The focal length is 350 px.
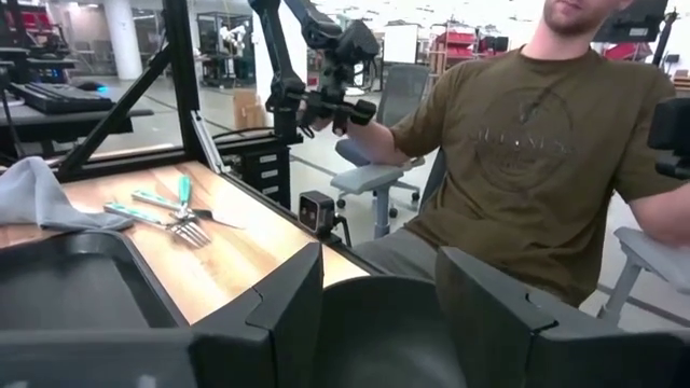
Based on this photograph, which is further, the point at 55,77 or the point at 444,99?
the point at 55,77

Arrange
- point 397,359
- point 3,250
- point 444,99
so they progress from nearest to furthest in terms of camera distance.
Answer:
point 397,359, point 3,250, point 444,99

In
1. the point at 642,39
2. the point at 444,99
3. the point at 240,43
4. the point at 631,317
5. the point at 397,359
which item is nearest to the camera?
the point at 397,359

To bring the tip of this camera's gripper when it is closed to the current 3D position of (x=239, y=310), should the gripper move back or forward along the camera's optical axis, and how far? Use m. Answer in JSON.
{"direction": "back", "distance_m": 0.045}

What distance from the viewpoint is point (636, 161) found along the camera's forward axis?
488mm

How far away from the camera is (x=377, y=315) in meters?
0.326

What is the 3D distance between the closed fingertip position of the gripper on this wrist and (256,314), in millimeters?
54

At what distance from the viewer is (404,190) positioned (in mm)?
2378

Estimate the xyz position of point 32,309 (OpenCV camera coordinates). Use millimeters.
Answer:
(-301, 107, 330)

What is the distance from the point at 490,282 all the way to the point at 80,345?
0.237 feet

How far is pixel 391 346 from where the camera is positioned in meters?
0.316

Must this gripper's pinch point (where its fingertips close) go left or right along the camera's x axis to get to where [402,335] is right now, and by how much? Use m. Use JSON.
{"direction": "right", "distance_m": 0.041}

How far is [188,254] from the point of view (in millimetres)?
429

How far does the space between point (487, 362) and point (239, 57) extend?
434.1cm

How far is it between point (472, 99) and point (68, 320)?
0.635 meters

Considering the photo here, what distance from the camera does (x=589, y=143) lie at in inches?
19.95

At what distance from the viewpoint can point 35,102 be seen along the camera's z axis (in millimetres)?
797

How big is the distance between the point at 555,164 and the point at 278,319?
57.9 cm

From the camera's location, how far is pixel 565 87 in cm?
52.8

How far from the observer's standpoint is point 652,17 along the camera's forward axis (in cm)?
189.3

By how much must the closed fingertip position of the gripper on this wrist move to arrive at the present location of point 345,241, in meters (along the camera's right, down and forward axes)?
(-0.014, 0.041, 0.365)

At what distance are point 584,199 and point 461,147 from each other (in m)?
0.210

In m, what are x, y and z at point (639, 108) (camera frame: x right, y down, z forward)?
(0.409, -0.125, 0.484)

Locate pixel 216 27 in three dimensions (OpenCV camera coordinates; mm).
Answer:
(-1462, -1885, 3837)

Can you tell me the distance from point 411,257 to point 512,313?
1.886ft

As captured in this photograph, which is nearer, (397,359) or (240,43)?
(397,359)
